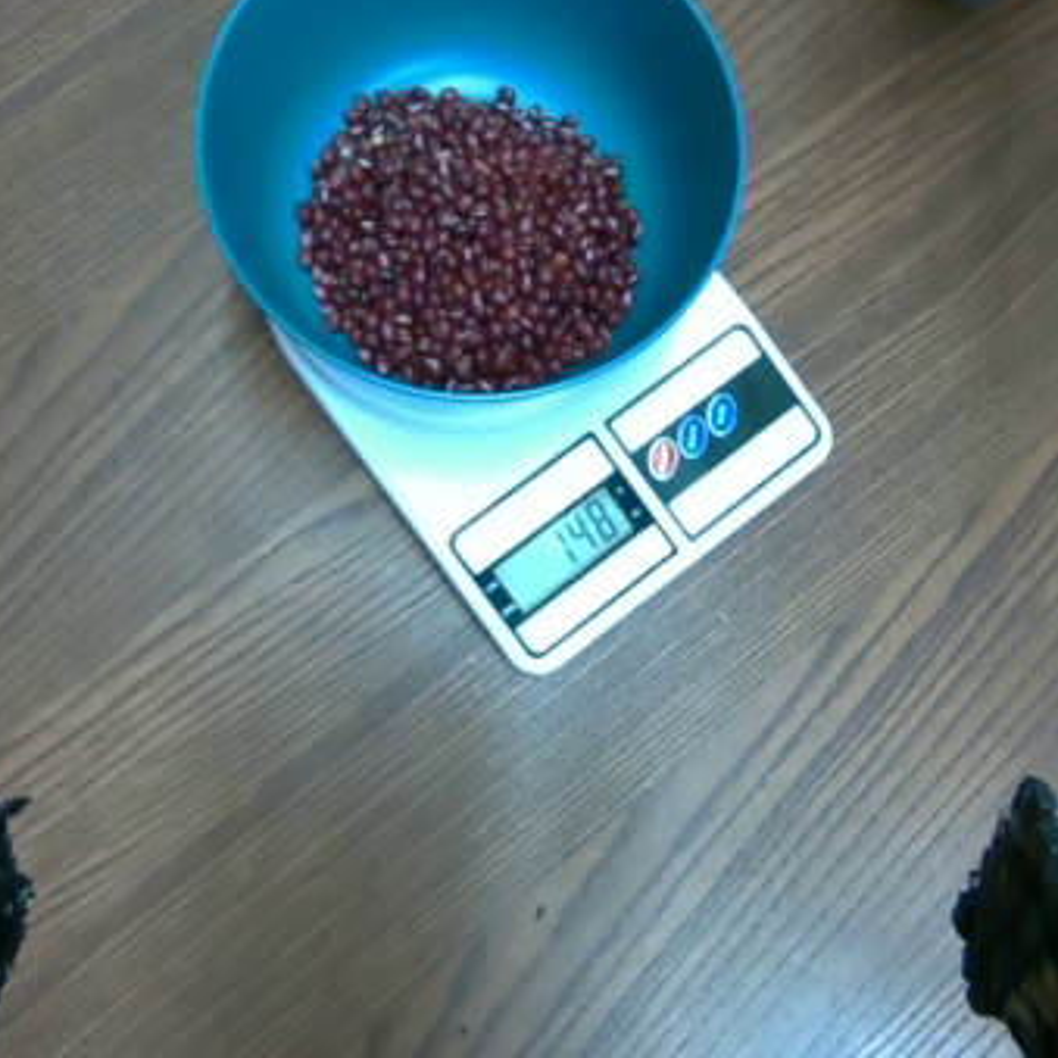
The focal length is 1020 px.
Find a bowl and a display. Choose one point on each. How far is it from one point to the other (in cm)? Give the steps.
Bowl: pixel (550, 14), depth ≈ 35.6 cm
Display: pixel (569, 544), depth ≈ 37.4 cm
Offset across the image ≈ 18.8 cm
Depth offset = 37.4 - 35.6 = 1.8 cm
Distance = sqrt(offset across the image^2 + depth offset^2) = sqrt(18.8^2 + 1.8^2) = 18.9 cm
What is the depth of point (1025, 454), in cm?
41.0
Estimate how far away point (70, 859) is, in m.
0.36
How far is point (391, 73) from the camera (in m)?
0.37
